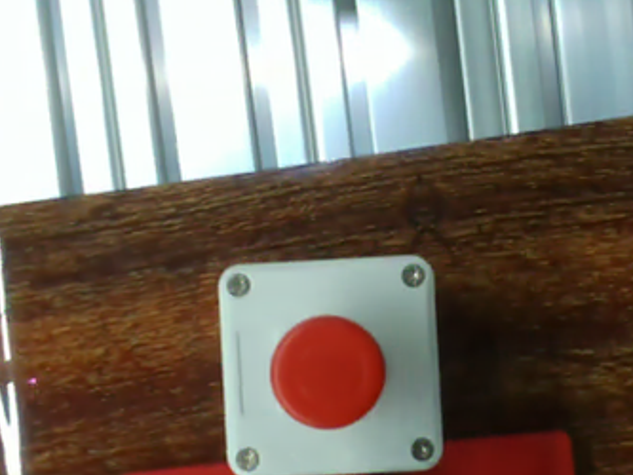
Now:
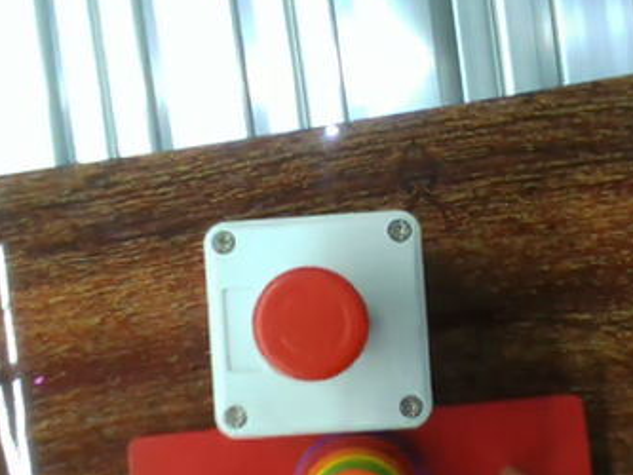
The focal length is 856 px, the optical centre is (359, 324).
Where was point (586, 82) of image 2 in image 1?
[590, 122]
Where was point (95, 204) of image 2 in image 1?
[102, 235]
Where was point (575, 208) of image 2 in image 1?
[577, 245]
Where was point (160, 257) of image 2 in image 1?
[166, 288]
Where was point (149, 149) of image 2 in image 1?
[155, 173]
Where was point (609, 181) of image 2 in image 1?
[610, 219]
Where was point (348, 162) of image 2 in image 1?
[355, 197]
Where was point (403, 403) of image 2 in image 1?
[415, 446]
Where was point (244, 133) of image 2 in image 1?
[250, 158]
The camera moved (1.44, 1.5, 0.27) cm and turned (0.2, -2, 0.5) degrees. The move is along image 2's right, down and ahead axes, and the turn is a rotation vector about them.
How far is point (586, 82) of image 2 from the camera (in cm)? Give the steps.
In image 1: (590, 122)
Lens distortion: small
With the camera's turn undone = (590, 122) rotated by (-0.2, 2, -0.5) degrees = (620, 121)
Disparity in y = 121 - 82 = 39 px
Pixels from centre = 121 - 324 = -203 px
Depth = (focal length * move down - pixels from centre * move ahead) / disparity = (856 * 1.5 - (-203) * 0.27) / 39 = (1284 - (-54.81)) / 39 = 1338.81 / 39 = 34.3 cm
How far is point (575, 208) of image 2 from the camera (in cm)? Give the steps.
In image 1: (577, 245)
Lens distortion: small
With the camera's turn undone = (577, 245) rotated by (-0.2, 2, -0.5) degrees = (608, 245)
Disparity in y = 245 - 208 = 37 px
Pixels from centre = 245 - 324 = -79 px
Depth = (focal length * move down - pixels from centre * move ahead) / disparity = (856 * 1.5 - (-79) * 0.27) / 37 = (1284 - (-21.33)) / 37 = 1305.33 / 37 = 35.3 cm
